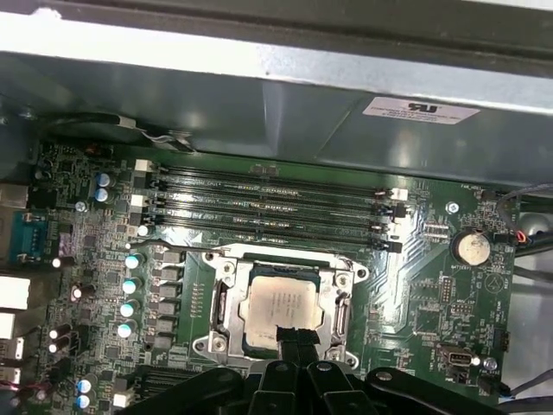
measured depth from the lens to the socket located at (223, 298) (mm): 210
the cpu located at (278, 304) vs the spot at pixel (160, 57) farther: cpu located at (278, 304)
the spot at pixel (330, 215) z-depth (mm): 213
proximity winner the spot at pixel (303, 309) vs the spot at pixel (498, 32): spot at pixel (498, 32)
